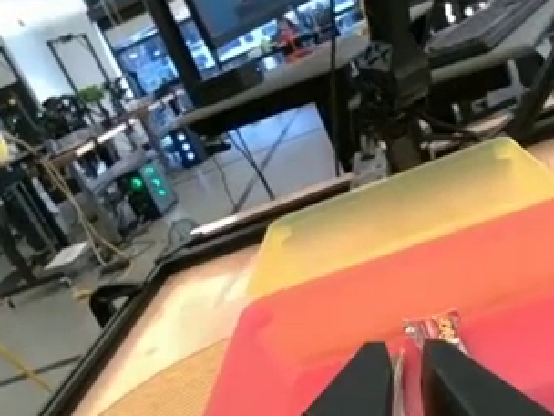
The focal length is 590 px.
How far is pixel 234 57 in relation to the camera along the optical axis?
4.464 ft

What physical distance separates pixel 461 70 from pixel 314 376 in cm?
74.9

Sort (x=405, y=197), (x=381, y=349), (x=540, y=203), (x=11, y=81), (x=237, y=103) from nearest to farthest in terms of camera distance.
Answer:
(x=381, y=349)
(x=540, y=203)
(x=405, y=197)
(x=237, y=103)
(x=11, y=81)

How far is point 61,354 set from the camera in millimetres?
3259

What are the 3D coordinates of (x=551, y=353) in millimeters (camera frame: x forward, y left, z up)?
(355, -176, -93)

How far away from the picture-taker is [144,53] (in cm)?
530.4

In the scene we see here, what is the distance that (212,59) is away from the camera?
1.333m

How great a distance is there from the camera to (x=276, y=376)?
0.447 meters

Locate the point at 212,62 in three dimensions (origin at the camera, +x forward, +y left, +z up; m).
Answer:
(1.346, 0.137, 0.314)

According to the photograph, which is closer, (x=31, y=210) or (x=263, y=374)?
(x=263, y=374)

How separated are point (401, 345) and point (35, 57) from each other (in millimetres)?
5630

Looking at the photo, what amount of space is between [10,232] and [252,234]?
13.589 ft

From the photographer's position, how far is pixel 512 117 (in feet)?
2.420

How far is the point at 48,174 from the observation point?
449.6 cm

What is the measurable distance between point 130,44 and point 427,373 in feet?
18.128

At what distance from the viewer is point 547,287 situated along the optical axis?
412 mm

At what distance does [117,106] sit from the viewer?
5.184 m

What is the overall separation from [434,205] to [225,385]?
0.266 m

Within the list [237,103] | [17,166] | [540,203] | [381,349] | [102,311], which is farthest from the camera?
[17,166]

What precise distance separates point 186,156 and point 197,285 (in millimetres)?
4555

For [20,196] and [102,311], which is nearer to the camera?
[102,311]

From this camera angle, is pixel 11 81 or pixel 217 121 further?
pixel 11 81

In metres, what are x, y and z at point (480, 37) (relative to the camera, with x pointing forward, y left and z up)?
(1.045, -0.365, 0.305)
